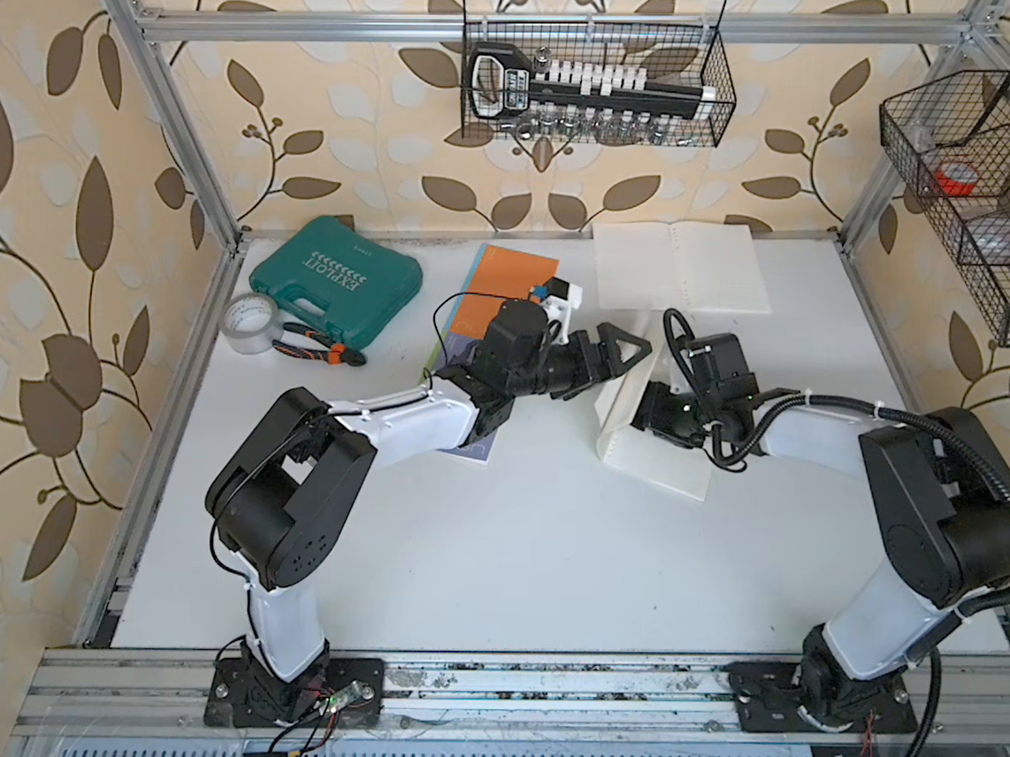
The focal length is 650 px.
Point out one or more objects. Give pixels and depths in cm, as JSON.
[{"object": "socket wrench set", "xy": [539, 98], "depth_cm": 87.3}, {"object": "red object in basket", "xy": [953, 178], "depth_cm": 82.5}]
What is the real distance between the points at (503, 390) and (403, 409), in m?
0.154
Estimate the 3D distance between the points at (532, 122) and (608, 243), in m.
0.373
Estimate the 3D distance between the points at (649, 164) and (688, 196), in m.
0.110
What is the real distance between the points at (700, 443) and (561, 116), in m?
0.489
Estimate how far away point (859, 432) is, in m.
0.541
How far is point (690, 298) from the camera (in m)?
1.135
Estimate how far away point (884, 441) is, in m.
0.520
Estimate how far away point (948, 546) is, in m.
0.469
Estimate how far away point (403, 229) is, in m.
1.263
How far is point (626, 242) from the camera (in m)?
1.222
